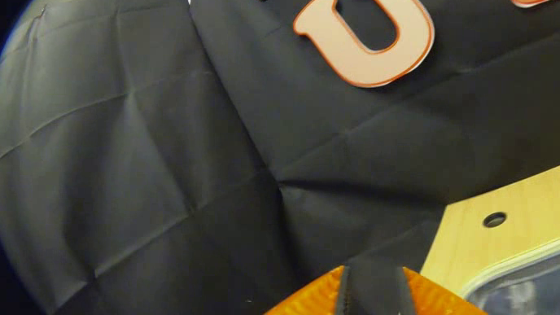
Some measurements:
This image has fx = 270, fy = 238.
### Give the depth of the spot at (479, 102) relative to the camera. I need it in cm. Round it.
It's roughly 43 centimeters from the lens.

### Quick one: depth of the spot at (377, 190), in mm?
That's 658 millimeters.

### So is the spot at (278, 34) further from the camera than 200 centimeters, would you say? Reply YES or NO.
NO.

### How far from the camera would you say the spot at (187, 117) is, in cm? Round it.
Roughly 73 centimeters.

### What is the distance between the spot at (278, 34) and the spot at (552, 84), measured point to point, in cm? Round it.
My estimate is 70 centimeters.

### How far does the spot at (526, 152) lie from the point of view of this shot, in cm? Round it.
Depth: 39 centimeters.

